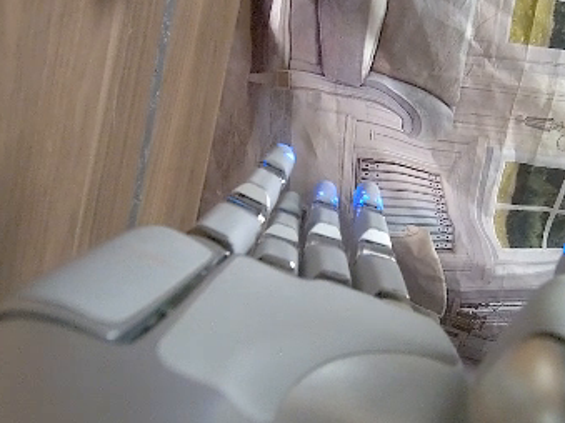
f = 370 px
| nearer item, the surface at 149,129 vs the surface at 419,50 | The surface at 149,129 |
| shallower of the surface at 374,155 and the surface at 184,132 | The surface at 184,132 |
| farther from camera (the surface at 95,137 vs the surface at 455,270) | The surface at 455,270 |
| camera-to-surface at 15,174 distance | 236 mm |
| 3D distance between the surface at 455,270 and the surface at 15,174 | 581 mm |
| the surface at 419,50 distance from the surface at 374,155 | 193 mm |
